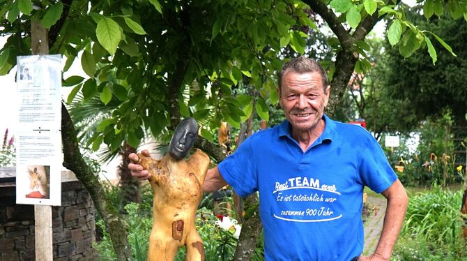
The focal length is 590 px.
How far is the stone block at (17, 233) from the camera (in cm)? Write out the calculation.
Opposite edges: (3, 233), (28, 231)
True size ≈ 21.6 cm
Size in pixels = √((28 − 3)² + (233 − 231)²) = 25 px
Depth = focal length × true size / size in pixels = 590 × 21.6 / 25 = 509.8 cm
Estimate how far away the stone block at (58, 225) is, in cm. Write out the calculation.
Opposite edges: (53, 216), (53, 233)
True size ≈ 15.1 cm
Size in pixels = 233 − 216 = 17 px
Depth = focal length × true size / size in pixels = 590 × 15.1 / 17 = 524.1 cm
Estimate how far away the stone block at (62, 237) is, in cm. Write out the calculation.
Opposite edges: (52, 236), (70, 236)
True size ≈ 16.2 cm
Size in pixels = 70 − 52 = 18 px
Depth = focal length × true size / size in pixels = 590 × 16.2 / 18 = 531.0 cm
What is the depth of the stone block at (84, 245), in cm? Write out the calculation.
Opposite edges: (76, 246), (92, 246)
True size ≈ 14.5 cm
Size in pixels = 92 − 76 = 16 px
Depth = focal length × true size / size in pixels = 590 × 14.5 / 16 = 534.7 cm
